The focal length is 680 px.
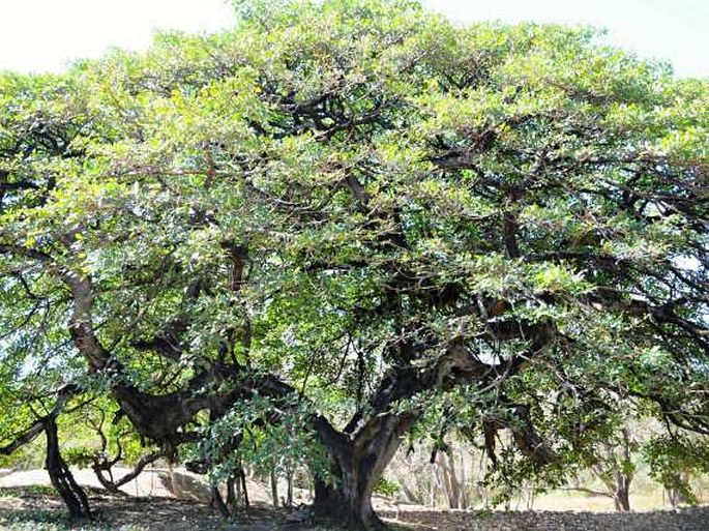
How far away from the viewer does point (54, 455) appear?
8922mm

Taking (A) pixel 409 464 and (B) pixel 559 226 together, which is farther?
(A) pixel 409 464

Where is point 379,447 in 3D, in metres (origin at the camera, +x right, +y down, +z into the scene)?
(0.32, 2.35, 8.75)

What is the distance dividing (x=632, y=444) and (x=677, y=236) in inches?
170

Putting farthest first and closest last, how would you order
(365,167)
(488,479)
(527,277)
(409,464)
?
1. (409,464)
2. (488,479)
3. (365,167)
4. (527,277)

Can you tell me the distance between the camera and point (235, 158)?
6.93 metres

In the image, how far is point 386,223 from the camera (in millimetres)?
7145

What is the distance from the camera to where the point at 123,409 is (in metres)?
8.72

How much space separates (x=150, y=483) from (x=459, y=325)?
1114 cm

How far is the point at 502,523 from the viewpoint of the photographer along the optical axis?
37.0 feet

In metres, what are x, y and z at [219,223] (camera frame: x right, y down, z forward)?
(-1.29, -0.41, 6.50)

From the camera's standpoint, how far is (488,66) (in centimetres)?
879

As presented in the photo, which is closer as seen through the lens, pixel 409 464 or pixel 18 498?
pixel 18 498

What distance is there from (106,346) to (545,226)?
5.88 metres

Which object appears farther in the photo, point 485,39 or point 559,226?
point 485,39

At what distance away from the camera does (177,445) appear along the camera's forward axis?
9.12m

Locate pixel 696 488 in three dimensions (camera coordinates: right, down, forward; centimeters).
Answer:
(1370, 892, 2722)

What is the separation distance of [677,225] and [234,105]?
16.7 feet

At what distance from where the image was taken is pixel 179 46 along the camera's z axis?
8.36 meters

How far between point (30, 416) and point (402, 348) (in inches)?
260

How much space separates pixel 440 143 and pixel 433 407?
3233 mm

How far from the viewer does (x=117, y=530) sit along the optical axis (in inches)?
303

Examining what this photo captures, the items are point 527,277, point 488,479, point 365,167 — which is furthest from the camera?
point 488,479
